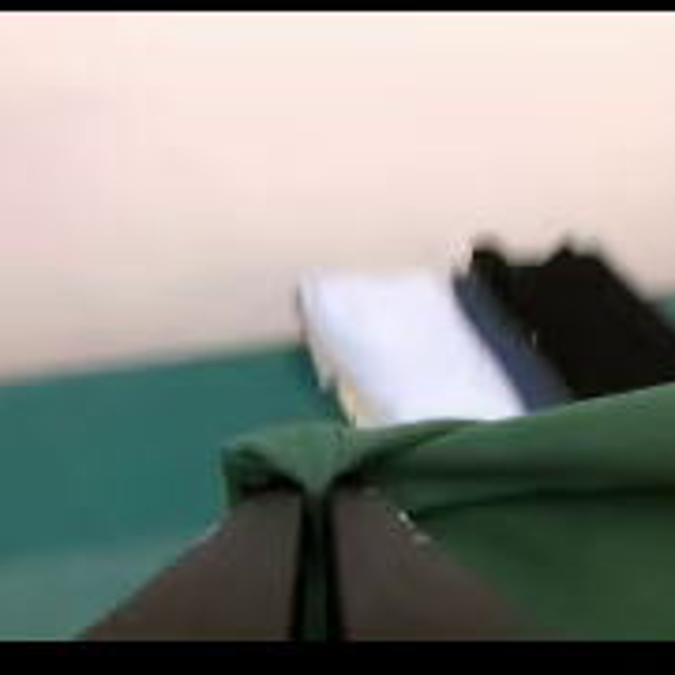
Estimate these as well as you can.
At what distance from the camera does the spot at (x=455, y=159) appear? about 78.3 centimetres
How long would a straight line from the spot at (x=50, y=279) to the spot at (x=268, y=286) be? about 18.5 centimetres
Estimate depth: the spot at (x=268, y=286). about 80.2 centimetres
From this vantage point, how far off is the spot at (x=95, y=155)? about 68.8 centimetres
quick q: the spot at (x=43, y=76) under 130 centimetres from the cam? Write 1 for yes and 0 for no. 1
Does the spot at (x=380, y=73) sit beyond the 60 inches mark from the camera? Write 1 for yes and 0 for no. 0
